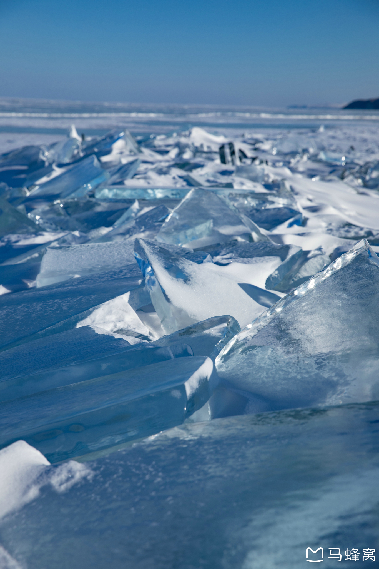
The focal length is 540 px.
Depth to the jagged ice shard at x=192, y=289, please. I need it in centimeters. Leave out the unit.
238
